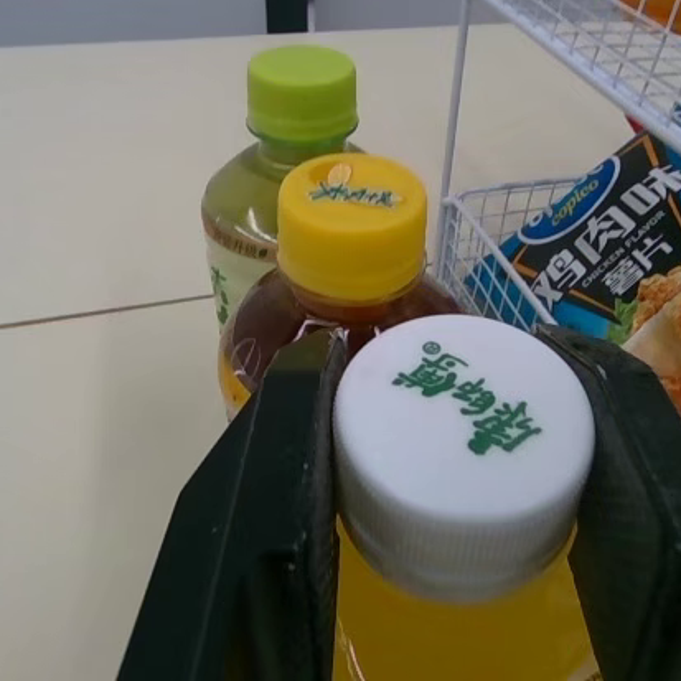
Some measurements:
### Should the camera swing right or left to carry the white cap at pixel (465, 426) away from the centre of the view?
left

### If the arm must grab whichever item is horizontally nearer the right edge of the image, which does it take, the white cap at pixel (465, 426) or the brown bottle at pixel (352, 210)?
the white cap

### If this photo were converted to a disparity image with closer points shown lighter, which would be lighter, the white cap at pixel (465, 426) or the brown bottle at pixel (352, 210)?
the white cap

